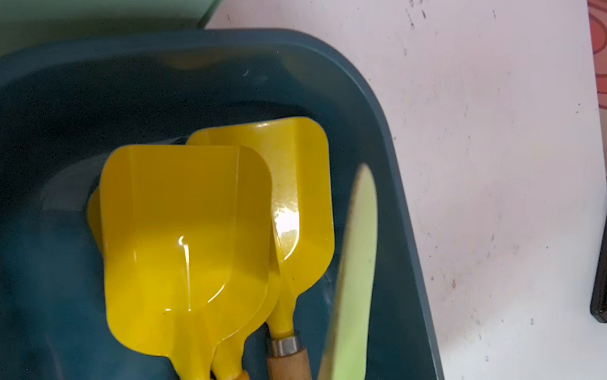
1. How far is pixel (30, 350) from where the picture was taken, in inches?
Looks like 5.6 inches.
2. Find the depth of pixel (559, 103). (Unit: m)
I'd say 0.403 meters.
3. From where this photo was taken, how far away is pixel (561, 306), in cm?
Estimated at 38.4 centimeters.
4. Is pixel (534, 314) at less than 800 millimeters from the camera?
yes
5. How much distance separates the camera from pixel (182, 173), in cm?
Looks like 15.0 centimeters.
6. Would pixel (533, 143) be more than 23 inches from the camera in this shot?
no
